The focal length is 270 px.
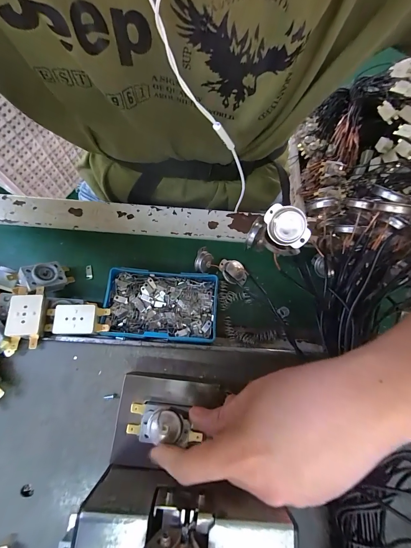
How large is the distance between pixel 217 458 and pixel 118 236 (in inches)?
9.70

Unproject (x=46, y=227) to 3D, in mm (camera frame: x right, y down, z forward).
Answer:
(-188, -56, 317)

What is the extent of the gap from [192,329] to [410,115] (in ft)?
2.48

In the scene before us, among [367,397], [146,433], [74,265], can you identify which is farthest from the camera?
[74,265]

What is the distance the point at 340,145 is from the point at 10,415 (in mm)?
818

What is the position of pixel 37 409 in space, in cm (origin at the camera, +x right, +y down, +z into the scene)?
(-14.8, 11.9, 23.6)

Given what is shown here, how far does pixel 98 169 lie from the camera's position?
0.37 metres

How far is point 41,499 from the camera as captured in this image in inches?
8.69

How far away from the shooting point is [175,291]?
0.963ft

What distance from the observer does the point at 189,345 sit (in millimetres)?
267

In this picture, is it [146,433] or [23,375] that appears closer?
[146,433]

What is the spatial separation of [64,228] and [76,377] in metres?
0.17

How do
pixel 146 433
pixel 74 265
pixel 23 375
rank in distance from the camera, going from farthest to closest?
pixel 74 265 → pixel 23 375 → pixel 146 433

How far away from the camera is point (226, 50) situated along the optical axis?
183mm

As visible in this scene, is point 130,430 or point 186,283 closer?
point 130,430

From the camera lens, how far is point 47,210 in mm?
324

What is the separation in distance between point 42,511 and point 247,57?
15.04 inches

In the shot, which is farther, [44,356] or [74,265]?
[74,265]

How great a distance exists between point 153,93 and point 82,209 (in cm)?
16.0

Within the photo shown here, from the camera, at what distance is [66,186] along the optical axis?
105.5 cm

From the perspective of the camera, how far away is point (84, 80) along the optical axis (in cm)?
21.9

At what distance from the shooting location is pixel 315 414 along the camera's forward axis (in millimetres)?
146

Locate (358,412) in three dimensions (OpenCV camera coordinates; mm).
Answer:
(79, 72, 139)
